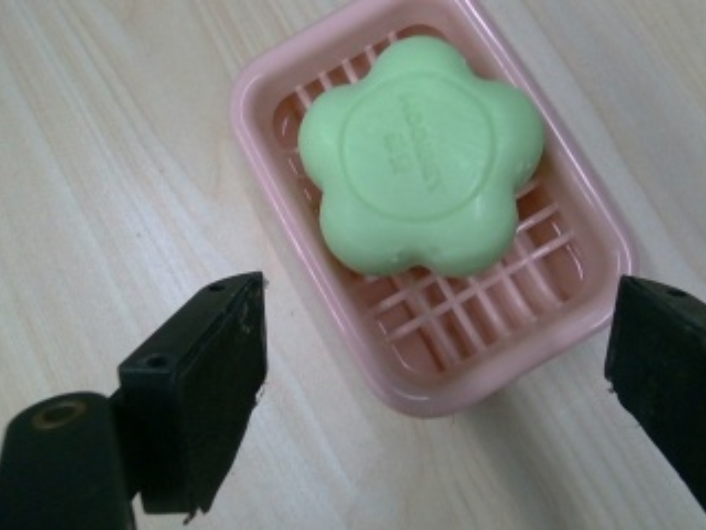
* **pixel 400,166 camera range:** 12 centimetres
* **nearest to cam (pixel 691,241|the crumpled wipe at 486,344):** no crumpled wipe in this image
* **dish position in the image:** 252,100
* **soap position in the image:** 418,155
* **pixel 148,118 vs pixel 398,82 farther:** pixel 148,118
